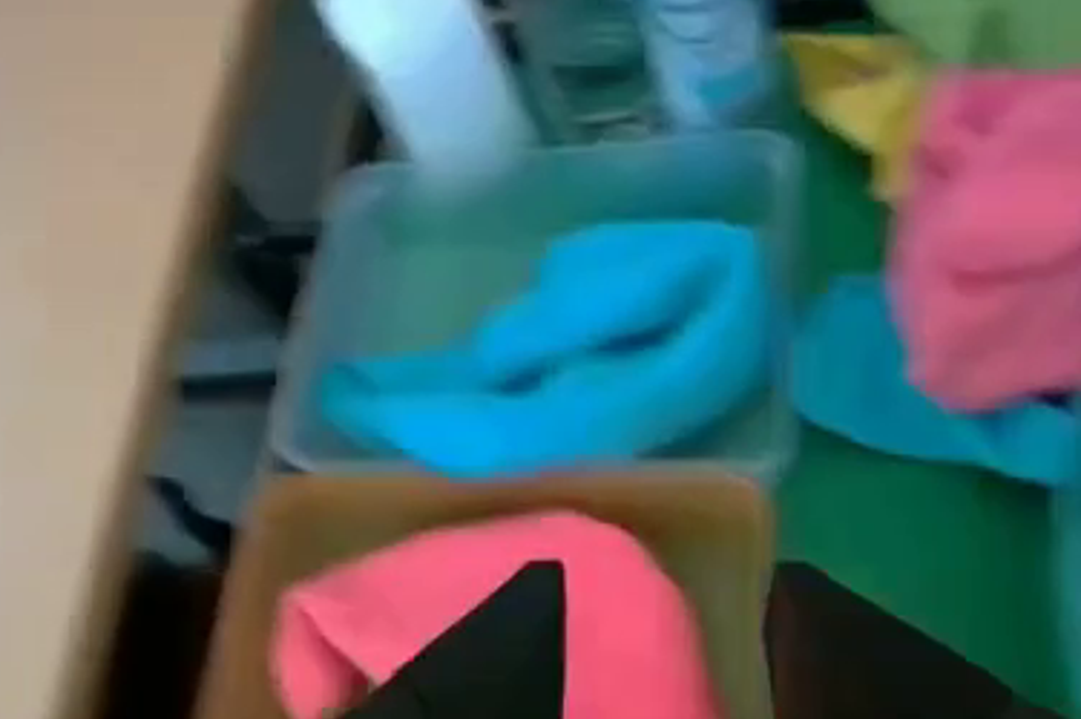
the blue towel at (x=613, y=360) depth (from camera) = 453 millimeters.
